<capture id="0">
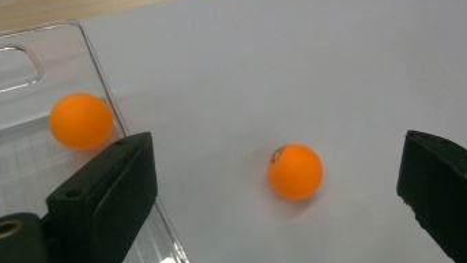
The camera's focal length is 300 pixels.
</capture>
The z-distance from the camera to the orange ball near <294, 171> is 198 millimeters.
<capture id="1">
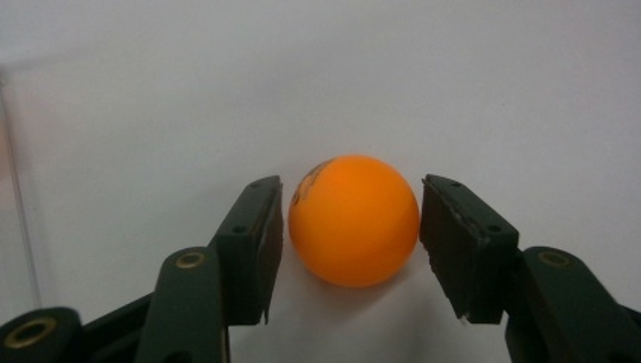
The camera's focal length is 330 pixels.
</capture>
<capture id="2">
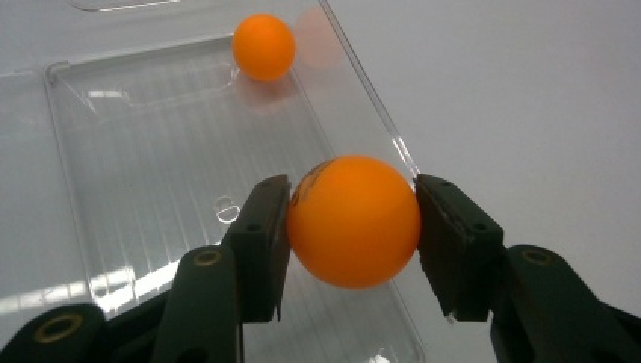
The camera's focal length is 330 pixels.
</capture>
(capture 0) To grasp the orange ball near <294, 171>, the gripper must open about 39 millimeters.
